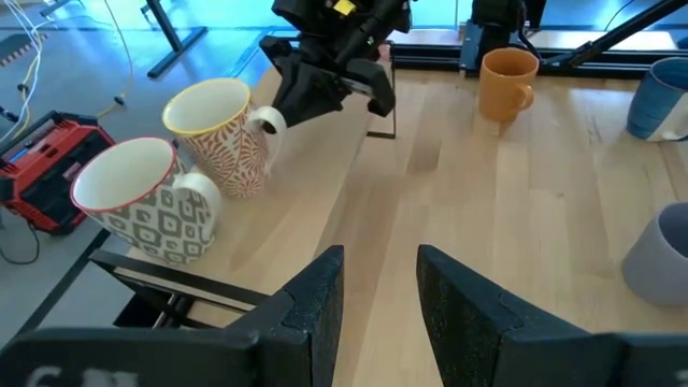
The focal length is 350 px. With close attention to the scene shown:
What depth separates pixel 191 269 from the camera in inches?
13.17

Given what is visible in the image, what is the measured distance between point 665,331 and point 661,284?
55 mm

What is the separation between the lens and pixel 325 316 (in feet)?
0.230

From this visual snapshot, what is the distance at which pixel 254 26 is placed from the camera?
9.258ft

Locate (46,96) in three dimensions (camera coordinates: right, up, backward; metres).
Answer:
(-2.166, 0.729, -2.479)

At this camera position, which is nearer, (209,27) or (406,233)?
(406,233)

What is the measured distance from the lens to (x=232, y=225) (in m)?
0.364

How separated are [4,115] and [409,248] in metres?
3.078

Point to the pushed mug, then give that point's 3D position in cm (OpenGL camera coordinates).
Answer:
(223, 129), at (-11.0, 6.0, -30.6)

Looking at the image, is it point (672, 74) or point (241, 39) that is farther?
point (241, 39)

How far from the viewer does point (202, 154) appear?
0.322 meters

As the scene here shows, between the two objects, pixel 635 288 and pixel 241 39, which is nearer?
pixel 635 288

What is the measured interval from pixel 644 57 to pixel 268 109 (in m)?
0.772

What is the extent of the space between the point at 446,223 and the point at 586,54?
47.2 cm

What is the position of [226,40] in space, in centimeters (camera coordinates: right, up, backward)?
(-95.4, 124.0, -272.8)

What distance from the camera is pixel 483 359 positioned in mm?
64

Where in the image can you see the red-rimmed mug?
(145, 199)

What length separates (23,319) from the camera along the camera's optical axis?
1414 mm

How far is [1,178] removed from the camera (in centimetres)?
144.0
